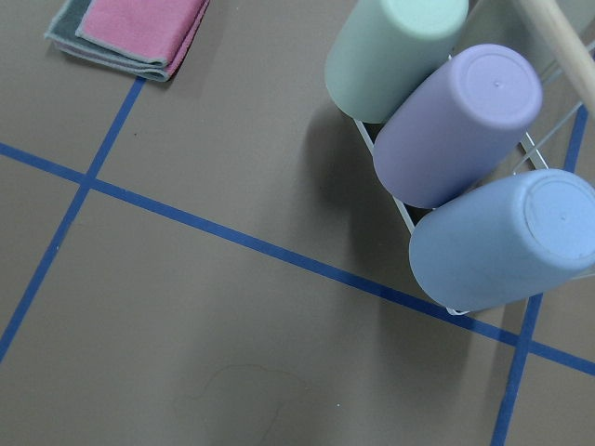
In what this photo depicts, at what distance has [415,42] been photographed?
246 mm

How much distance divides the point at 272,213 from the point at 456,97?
193mm

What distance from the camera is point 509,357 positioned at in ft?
1.138

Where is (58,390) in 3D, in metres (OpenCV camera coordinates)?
(-0.196, 0.139, 0.350)

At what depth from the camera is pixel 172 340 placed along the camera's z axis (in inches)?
14.04

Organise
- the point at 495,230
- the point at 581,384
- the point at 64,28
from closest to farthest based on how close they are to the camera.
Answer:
the point at 495,230 < the point at 581,384 < the point at 64,28

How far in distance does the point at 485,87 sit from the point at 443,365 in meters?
0.222

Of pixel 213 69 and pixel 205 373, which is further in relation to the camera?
pixel 213 69

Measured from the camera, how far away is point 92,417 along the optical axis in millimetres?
345

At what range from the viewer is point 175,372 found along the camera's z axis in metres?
0.351

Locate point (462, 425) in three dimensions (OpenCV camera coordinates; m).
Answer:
(0.130, 0.160, 0.336)

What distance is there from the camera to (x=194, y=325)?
0.359 meters

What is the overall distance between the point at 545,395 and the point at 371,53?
29.5cm

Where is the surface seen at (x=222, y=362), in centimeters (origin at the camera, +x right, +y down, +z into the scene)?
(-6.1, 11.6, 35.2)

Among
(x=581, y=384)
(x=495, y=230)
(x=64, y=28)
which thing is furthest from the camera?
(x=64, y=28)

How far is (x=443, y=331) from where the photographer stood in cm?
35.3

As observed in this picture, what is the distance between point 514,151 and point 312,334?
242 mm

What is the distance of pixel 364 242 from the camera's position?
37.1 cm

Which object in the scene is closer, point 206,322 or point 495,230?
point 495,230

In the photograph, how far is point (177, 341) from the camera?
35.6 centimetres

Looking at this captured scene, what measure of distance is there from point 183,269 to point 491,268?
0.246 m

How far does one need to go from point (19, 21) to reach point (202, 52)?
19.3 cm

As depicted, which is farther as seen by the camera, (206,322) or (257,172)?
(257,172)
